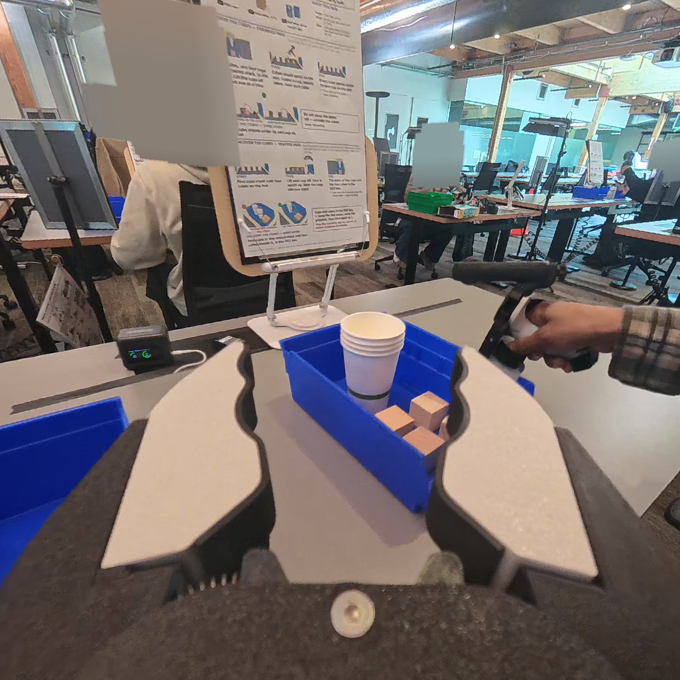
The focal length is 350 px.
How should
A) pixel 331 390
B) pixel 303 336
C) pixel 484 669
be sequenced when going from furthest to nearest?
1. pixel 303 336
2. pixel 331 390
3. pixel 484 669

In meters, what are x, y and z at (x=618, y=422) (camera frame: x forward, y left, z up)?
(0.524, -0.439, -0.132)

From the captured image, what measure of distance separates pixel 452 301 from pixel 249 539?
0.981 meters

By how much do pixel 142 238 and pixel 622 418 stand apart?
1450 millimetres

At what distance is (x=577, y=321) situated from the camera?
0.376 meters

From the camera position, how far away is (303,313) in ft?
2.786

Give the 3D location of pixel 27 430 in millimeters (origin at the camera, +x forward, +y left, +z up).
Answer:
(352, 304, -91)

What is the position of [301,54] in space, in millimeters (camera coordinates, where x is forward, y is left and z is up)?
(619, 60, 455)

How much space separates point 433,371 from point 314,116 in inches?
19.09

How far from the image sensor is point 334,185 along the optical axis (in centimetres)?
69.9

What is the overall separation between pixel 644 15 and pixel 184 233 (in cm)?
754.7

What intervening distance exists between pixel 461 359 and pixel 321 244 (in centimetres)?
62.9

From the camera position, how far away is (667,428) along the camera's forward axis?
1.674 feet

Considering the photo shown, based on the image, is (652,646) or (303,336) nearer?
(652,646)

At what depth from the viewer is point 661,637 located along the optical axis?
4.5cm

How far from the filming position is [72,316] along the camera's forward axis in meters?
1.571

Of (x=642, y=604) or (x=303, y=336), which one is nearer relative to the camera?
(x=642, y=604)

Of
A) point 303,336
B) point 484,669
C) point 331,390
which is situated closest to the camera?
point 484,669

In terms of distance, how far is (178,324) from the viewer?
152.8cm

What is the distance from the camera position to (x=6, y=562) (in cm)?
32.0

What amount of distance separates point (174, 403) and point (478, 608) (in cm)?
8.2

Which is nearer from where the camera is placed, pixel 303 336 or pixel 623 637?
pixel 623 637

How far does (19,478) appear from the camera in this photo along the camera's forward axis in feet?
1.175
